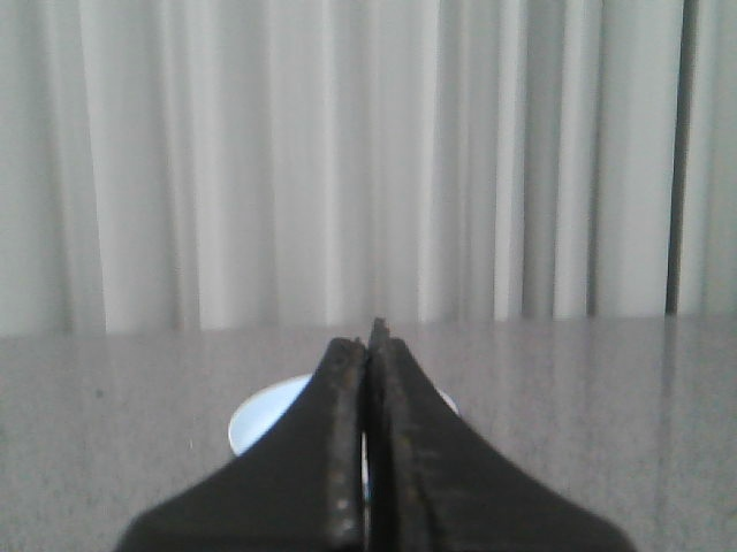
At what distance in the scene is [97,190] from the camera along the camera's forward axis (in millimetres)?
741

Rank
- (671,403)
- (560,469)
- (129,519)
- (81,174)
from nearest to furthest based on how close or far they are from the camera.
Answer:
(129,519)
(560,469)
(671,403)
(81,174)

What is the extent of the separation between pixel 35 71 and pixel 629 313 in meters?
0.870

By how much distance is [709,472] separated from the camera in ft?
1.313

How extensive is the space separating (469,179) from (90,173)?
0.506 m

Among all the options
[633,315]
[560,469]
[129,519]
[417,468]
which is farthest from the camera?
[633,315]

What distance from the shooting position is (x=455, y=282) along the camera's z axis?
806 mm

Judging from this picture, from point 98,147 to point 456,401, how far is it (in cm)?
54.8

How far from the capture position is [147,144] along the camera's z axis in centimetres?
74.9

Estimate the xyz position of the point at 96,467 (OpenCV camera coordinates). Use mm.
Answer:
(-207, 164, 431)

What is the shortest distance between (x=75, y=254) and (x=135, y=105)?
0.725ft

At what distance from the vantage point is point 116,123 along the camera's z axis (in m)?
0.734

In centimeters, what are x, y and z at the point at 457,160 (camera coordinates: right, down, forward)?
(12.1, -12.4, 77.5)

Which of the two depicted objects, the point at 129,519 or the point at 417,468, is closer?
the point at 417,468

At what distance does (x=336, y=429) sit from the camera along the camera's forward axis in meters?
0.082

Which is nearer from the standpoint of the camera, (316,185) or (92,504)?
(92,504)

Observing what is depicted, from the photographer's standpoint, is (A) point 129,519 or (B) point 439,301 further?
(B) point 439,301

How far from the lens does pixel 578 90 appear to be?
2.480 ft

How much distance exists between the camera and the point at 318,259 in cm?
78.4

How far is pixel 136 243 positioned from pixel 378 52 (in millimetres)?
414

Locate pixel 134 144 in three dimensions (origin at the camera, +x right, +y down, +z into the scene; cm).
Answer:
(-30.8, -13.9, 74.4)

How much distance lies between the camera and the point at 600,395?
0.537 meters

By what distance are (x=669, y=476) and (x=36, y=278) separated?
2.506 feet
